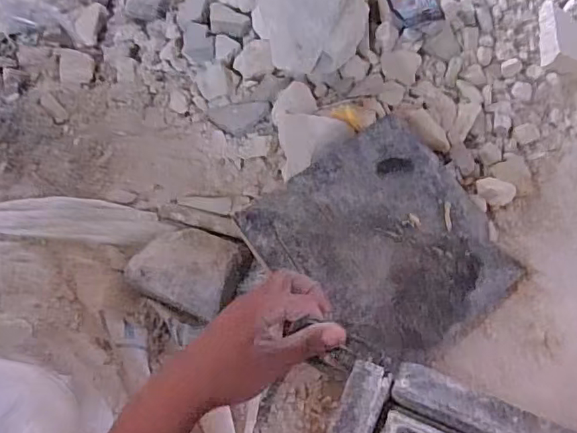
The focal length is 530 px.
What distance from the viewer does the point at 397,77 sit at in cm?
69.6

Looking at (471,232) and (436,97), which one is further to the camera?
(436,97)

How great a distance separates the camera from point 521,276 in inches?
23.57

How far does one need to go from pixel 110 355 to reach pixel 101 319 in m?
0.039

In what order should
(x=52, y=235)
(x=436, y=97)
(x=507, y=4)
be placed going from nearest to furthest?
(x=52, y=235) → (x=436, y=97) → (x=507, y=4)

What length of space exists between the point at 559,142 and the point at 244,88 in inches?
17.23

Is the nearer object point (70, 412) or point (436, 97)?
point (70, 412)

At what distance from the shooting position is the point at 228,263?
1.866 ft

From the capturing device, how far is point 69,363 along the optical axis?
551 mm

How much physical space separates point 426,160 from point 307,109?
17.5cm

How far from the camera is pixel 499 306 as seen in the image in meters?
0.577

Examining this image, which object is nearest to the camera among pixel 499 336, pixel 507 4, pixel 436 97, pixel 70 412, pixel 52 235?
pixel 70 412

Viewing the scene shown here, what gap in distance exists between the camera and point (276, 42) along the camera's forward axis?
2.251ft

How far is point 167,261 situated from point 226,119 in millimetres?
236

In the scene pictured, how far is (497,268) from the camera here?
58.1 centimetres

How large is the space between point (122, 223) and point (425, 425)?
0.430 meters

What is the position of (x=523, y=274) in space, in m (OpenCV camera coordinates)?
(0.278, 0.068, 0.602)

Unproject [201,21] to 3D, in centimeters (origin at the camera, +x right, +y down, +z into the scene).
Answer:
(-11.9, -27.0, 74.7)

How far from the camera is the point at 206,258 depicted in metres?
0.560

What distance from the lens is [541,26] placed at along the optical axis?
76.0cm

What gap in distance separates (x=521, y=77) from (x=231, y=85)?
404 mm

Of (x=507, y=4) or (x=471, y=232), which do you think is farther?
(x=507, y=4)

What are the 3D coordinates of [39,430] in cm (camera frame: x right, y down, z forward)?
(-17.4, 15.0, 37.8)
